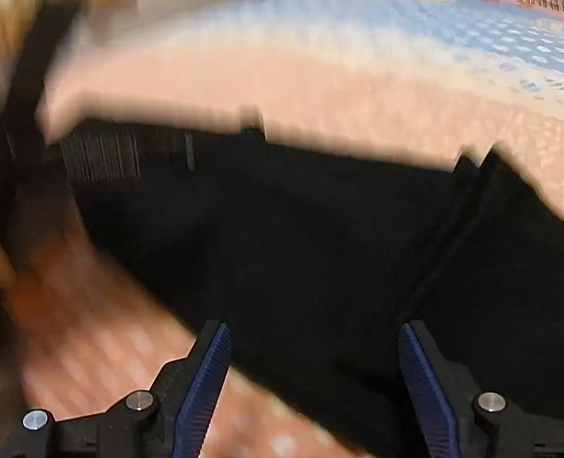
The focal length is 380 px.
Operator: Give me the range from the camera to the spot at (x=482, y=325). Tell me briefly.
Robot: Roughly 13.9 centimeters from the viewpoint.
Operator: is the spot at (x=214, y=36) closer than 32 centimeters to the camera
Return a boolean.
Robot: False
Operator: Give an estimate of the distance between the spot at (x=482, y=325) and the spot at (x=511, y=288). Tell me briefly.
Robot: Approximately 2.6 centimeters.
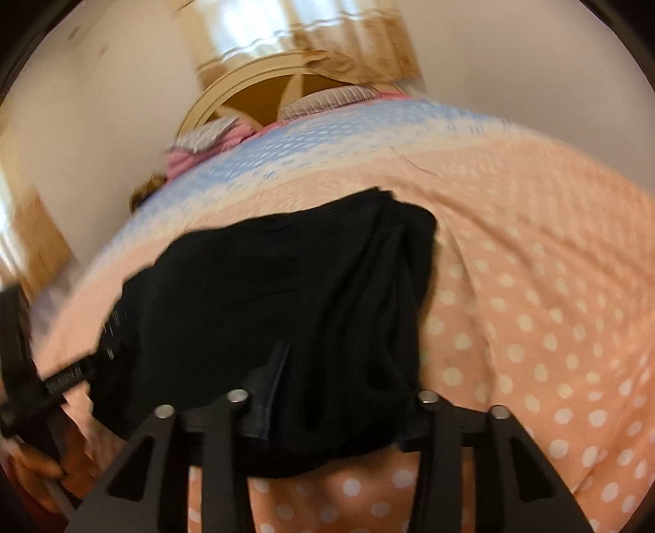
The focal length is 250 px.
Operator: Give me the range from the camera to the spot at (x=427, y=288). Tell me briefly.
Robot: Roughly 14.2 centimeters from the viewpoint.
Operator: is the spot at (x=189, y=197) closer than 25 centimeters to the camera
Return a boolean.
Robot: False
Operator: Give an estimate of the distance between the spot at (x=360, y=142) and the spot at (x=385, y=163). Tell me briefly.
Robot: Approximately 16.9 centimeters.
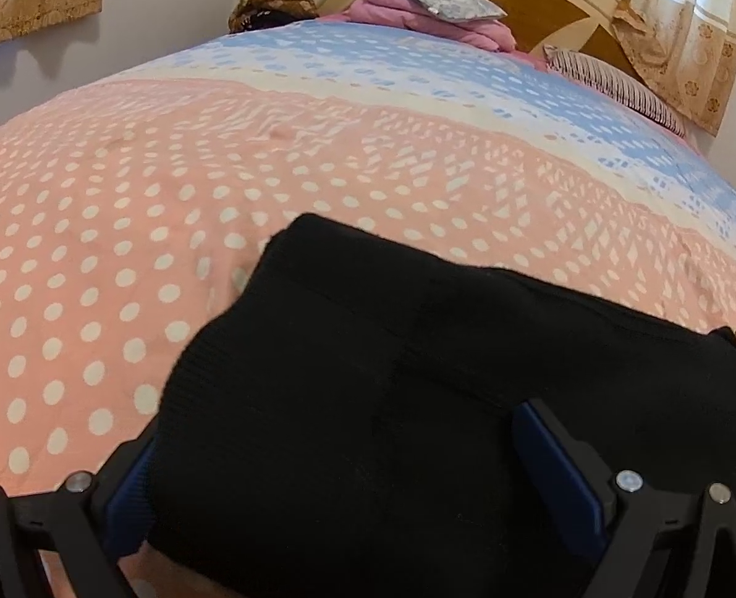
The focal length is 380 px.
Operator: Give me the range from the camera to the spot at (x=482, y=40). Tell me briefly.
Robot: Roughly 97.0 centimeters from the viewpoint.
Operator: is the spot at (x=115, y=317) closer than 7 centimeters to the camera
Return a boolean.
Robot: False
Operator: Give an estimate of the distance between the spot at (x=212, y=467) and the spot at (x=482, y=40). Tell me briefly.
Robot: Approximately 130.7 centimeters.
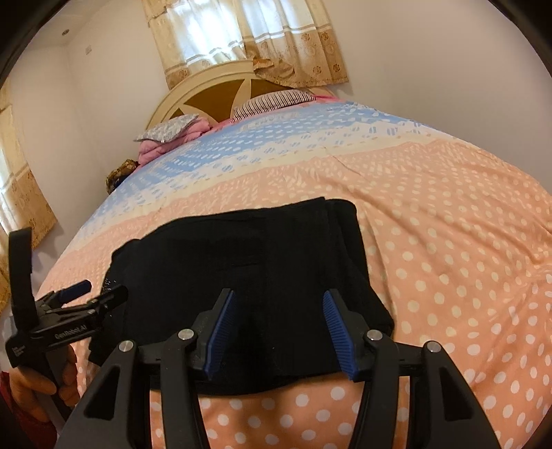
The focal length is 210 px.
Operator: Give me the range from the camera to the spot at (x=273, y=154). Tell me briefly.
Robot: Roughly 46.1 centimeters from the viewpoint.
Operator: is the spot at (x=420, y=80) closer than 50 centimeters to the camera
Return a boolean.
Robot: False
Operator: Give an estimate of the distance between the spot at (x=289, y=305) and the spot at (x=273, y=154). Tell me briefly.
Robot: Approximately 40.4 centimeters.
